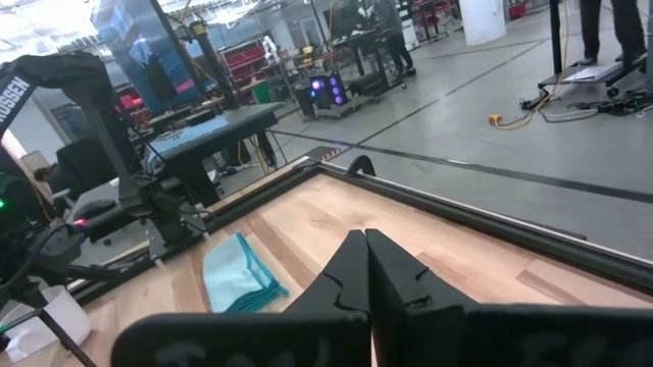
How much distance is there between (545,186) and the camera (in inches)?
76.15

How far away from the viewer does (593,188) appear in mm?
1769

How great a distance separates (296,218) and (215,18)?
4.79 m

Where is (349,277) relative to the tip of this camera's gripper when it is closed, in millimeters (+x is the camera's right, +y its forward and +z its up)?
(-6, -39, -1)

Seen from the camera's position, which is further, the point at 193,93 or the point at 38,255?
the point at 193,93

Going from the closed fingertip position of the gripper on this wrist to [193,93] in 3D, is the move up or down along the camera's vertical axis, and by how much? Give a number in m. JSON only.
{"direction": "up", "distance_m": 0.286}

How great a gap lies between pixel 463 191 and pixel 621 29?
1961 mm

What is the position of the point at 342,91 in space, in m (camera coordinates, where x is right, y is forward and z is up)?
(0.219, 4.912, 1.397)

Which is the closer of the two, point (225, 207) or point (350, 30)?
point (225, 207)

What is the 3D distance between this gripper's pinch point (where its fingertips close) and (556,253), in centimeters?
35.5

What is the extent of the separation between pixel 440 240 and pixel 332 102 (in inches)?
186.92

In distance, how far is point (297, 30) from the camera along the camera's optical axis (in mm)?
4907

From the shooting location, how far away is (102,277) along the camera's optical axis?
0.67 meters

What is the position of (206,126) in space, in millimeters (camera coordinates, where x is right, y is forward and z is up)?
(-459, 1248, 221)

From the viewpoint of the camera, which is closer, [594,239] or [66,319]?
[66,319]

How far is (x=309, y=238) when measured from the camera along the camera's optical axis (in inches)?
22.99

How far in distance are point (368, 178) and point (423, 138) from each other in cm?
271.0

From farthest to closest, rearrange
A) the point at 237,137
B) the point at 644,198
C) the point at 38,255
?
the point at 644,198, the point at 237,137, the point at 38,255

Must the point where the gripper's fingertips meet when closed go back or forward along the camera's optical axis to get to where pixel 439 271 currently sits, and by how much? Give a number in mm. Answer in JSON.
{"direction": "forward", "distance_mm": 298}

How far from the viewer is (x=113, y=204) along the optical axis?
99.2 cm

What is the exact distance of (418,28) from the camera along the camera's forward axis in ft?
19.44

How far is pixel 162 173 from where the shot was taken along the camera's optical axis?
1001 millimetres

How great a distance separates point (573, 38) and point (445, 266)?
14.757ft

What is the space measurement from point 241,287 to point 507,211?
1.78 metres

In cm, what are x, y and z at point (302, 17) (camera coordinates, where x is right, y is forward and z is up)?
(-37.1, 486.4, 247.9)

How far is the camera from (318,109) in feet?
17.27

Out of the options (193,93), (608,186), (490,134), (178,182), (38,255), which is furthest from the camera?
(490,134)
